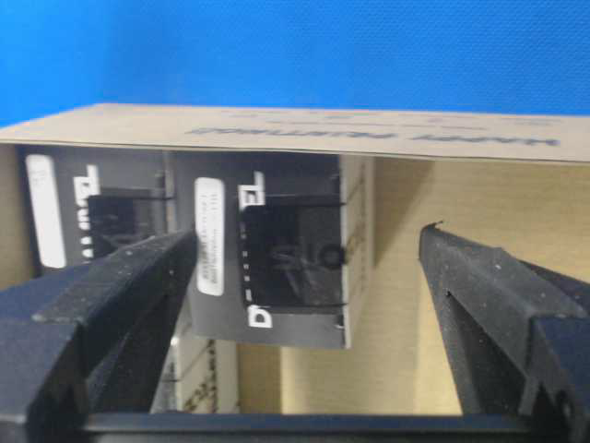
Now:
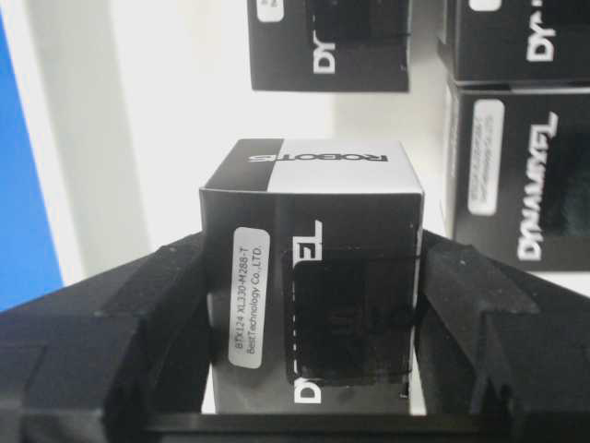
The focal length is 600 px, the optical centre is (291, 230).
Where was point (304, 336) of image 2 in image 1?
moved
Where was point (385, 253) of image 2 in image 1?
moved
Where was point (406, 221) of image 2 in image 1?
moved
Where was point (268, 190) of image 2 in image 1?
moved
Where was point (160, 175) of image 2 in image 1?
out of view
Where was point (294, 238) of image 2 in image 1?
moved
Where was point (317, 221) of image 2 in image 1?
moved
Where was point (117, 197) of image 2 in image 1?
out of view
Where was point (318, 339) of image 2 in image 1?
moved
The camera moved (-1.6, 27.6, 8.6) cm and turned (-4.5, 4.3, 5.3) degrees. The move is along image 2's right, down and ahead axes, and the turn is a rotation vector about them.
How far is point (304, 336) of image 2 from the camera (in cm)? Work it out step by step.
Match in image 1: it moved, so can't triangulate
Depth by eye ≈ 12.6 cm
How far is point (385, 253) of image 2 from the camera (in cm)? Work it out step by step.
Match in image 1: it moved, so can't triangulate
Depth by eye ≈ 11.8 cm
